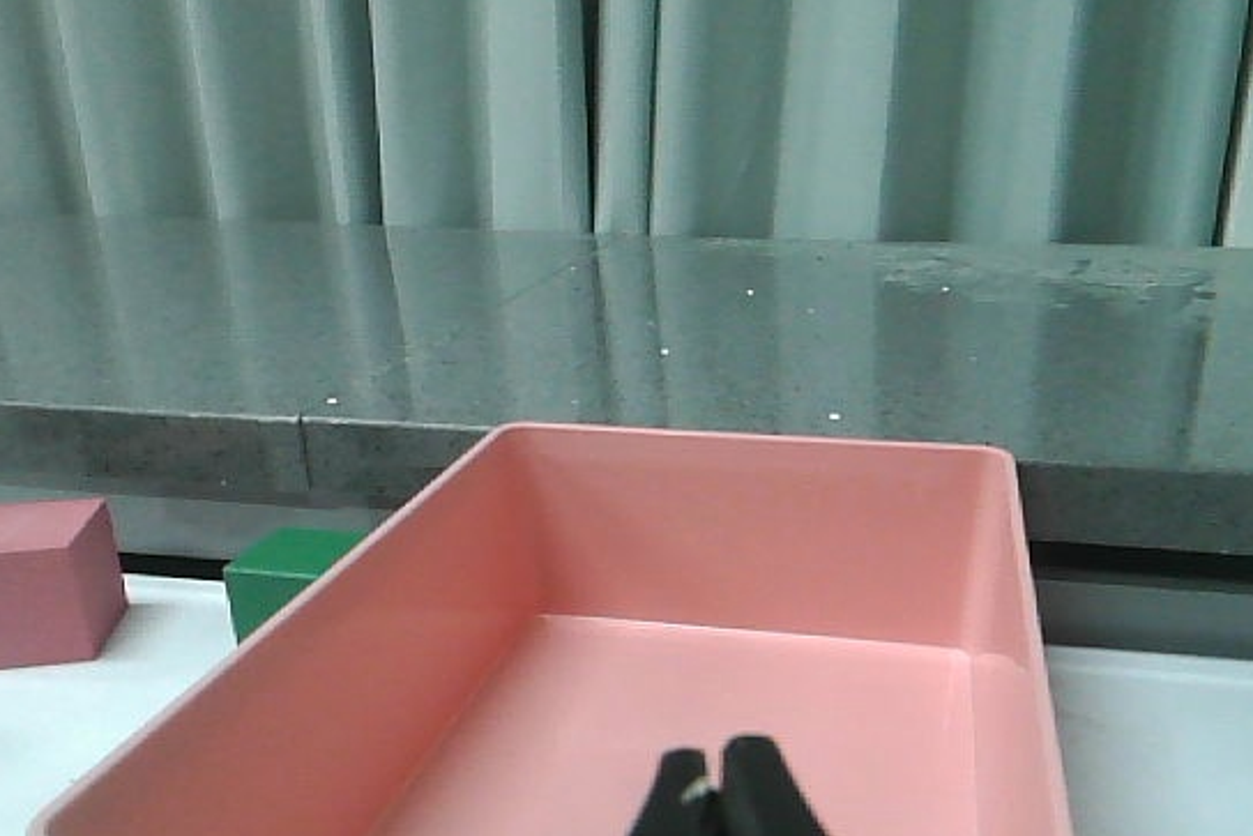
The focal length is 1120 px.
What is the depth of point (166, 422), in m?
0.59
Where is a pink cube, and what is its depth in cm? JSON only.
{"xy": [51, 558], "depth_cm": 52.4}
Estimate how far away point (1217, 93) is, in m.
1.05
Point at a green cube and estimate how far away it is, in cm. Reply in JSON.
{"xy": [282, 563], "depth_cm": 52.7}
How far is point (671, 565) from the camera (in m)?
0.55
